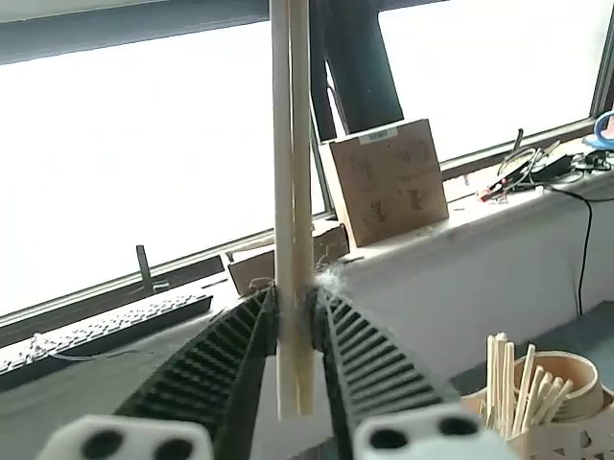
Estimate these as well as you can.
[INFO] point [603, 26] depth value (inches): 41.0
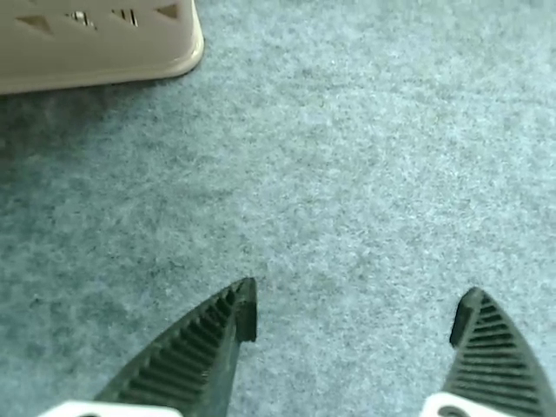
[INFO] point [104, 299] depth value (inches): 5.9
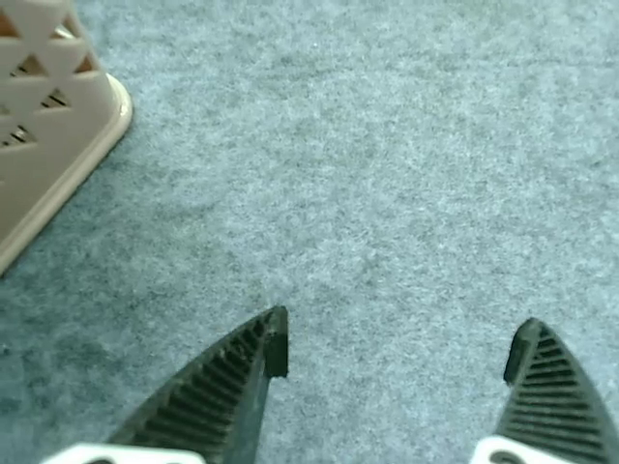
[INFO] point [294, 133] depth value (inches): 8.5
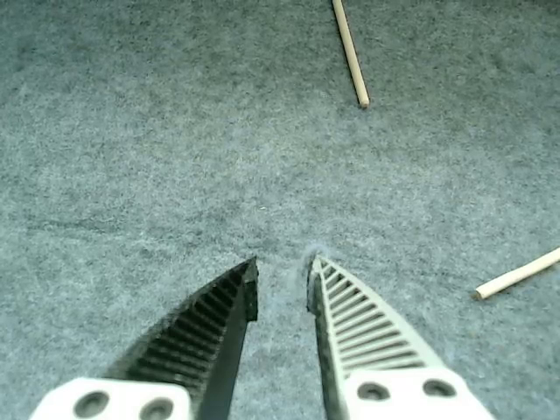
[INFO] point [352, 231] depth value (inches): 8.1
